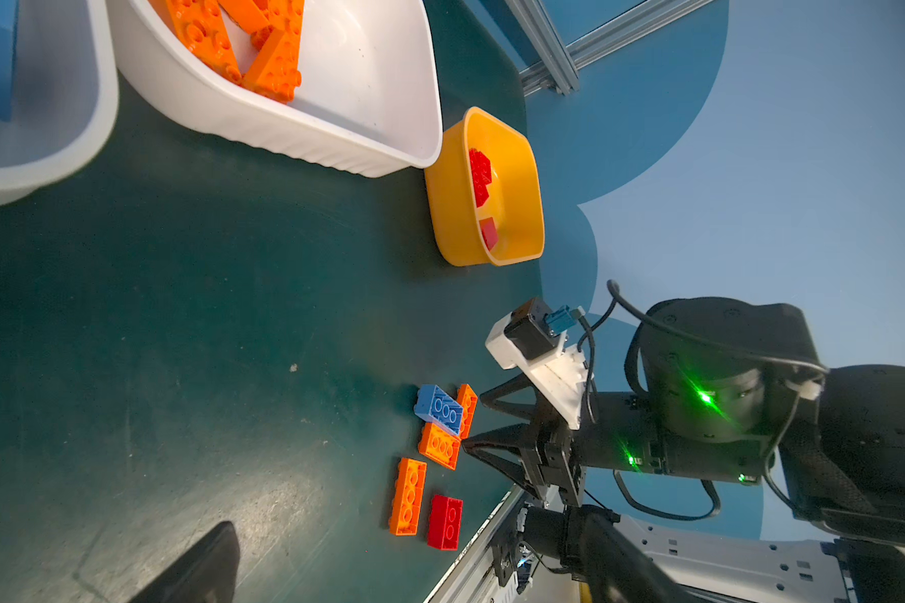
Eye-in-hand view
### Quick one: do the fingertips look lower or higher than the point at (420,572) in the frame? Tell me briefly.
The fingertips are higher in the frame.

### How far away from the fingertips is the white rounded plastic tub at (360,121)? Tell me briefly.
Roughly 32.1 cm.

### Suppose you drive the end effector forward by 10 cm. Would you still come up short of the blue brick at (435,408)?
yes

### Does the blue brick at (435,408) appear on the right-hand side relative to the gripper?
yes

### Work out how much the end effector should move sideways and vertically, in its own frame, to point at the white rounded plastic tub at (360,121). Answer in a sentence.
Shift 4.6 cm to the left and 10.2 cm up.

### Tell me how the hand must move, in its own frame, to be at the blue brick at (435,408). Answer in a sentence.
In the end effector's own frame, reaching the blue brick at (435,408) takes a move of 2.6 cm to the right, 14.9 cm down and 22.3 cm forward.

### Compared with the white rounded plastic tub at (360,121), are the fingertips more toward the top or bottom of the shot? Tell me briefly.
The fingertips are nearer the bottom of the shot than the white rounded plastic tub at (360,121).

